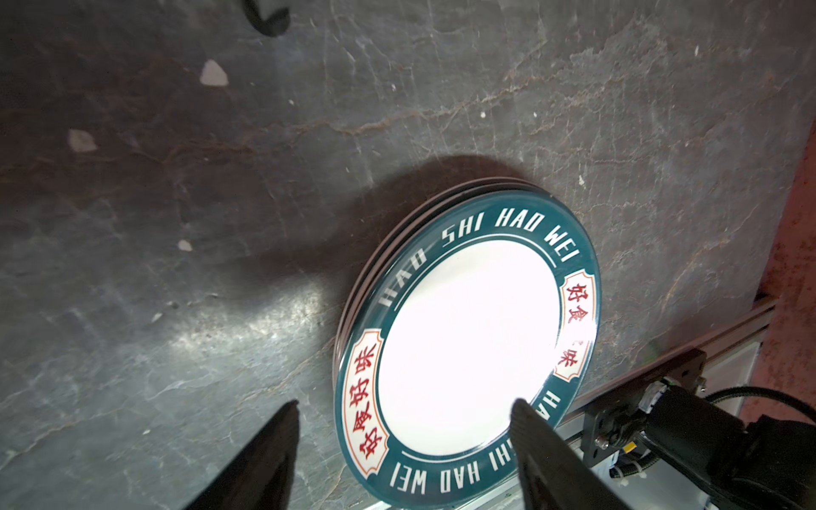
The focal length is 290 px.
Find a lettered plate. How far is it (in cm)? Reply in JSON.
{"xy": [474, 319], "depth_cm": 17.9}
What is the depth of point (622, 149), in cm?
21.2
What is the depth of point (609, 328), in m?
0.264
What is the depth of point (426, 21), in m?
0.135
